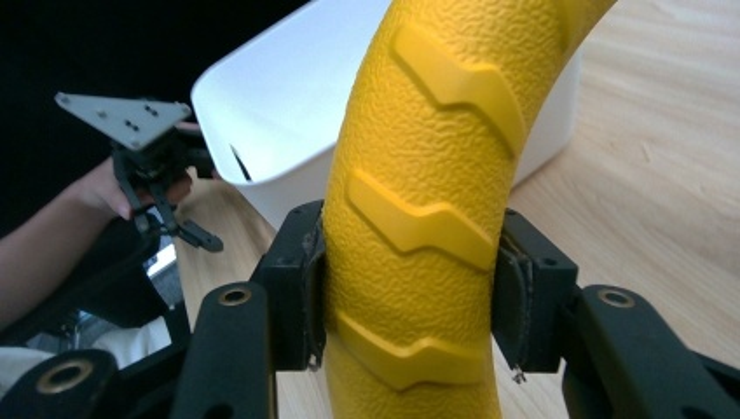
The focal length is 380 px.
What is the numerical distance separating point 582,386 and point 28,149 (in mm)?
707

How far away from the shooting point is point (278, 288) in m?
0.070

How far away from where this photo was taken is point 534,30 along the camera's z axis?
64 mm

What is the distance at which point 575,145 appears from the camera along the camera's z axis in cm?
31.8

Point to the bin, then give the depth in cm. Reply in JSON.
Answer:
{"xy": [288, 96], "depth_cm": 35.5}

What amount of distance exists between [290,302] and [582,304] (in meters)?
0.052

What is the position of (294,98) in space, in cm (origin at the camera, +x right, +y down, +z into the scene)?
(-7.1, -10.4, 35.9)

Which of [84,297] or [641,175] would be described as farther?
[84,297]

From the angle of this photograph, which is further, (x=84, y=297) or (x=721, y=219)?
(x=84, y=297)

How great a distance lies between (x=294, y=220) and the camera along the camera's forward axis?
90 millimetres

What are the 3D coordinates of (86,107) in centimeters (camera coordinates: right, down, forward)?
(-23.1, -8.3, 30.7)

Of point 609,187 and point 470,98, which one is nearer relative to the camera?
point 470,98

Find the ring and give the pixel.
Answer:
(419,191)

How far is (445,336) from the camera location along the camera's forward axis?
0.233 feet

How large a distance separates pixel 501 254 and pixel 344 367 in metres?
0.040

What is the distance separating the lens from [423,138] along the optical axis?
0.217 feet

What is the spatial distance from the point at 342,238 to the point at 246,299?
0.021m

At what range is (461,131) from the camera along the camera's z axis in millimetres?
65

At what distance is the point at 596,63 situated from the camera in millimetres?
369
